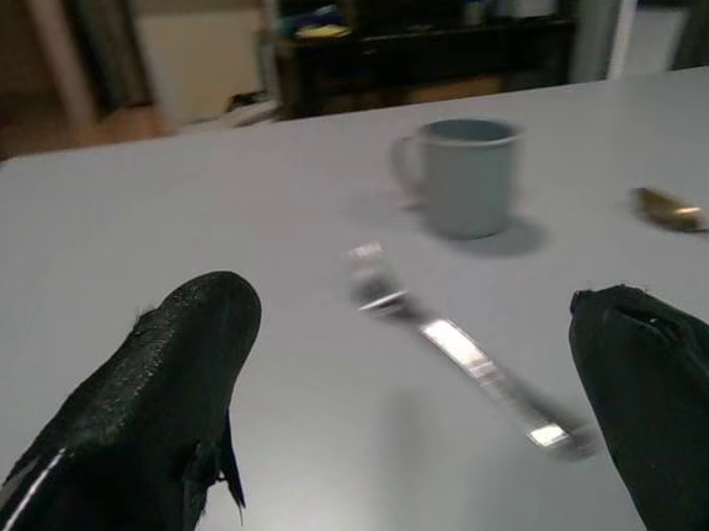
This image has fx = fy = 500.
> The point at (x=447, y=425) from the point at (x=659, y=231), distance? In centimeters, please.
~26.0 centimeters.
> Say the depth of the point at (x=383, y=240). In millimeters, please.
~375 millimeters.
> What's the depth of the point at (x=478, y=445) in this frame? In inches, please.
~8.7 inches.
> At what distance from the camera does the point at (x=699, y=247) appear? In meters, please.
~0.353 meters.
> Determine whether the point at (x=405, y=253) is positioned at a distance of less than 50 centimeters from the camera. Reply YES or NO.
YES.
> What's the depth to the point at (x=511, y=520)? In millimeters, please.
~191 millimeters.
